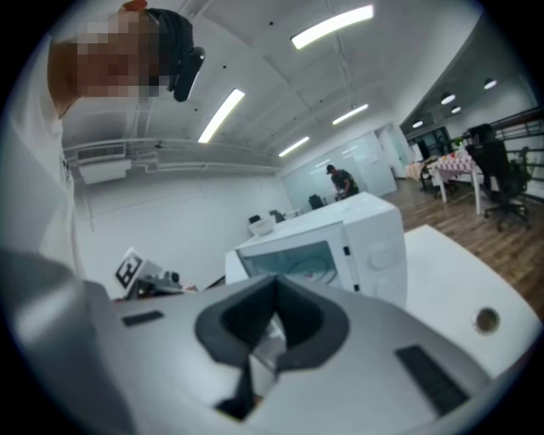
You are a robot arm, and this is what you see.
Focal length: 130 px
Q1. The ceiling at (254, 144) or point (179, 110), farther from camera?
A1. It would be the ceiling at (254, 144).

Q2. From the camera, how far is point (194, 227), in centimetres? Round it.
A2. Roughly 273 centimetres from the viewpoint.

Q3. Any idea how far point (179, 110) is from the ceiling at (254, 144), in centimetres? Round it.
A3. approx 321 centimetres

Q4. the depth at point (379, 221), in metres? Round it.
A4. The camera is 0.18 metres from point (379, 221).

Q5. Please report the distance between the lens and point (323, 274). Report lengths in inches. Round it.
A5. Roughly 17 inches from the viewpoint.

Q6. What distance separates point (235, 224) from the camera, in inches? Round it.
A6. I'd estimate 142 inches.

